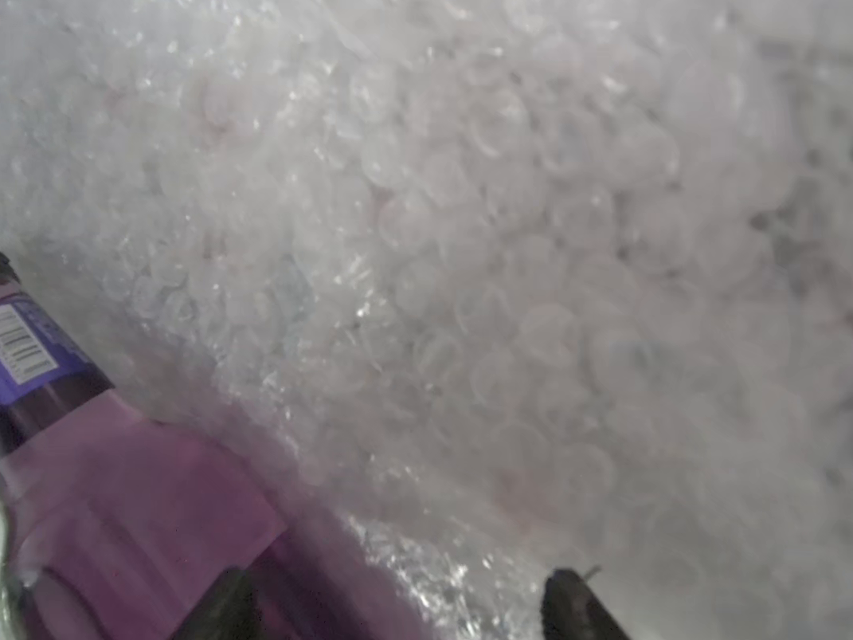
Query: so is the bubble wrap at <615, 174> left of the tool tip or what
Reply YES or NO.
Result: NO.
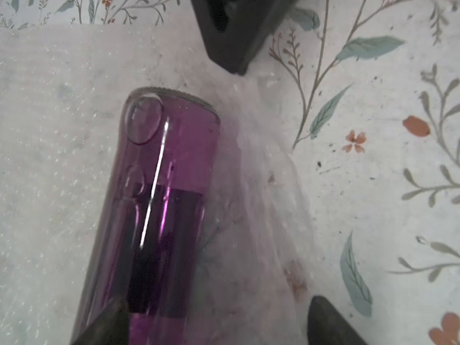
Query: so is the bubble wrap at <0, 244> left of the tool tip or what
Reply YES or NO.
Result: YES.
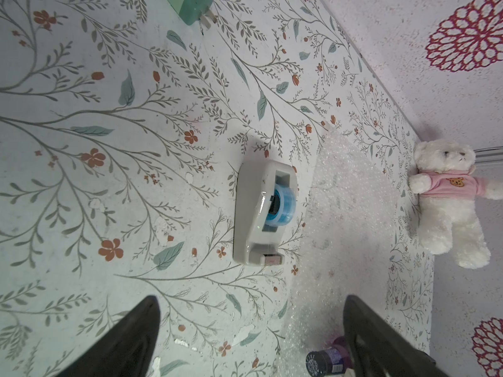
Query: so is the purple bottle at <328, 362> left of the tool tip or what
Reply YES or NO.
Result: NO.
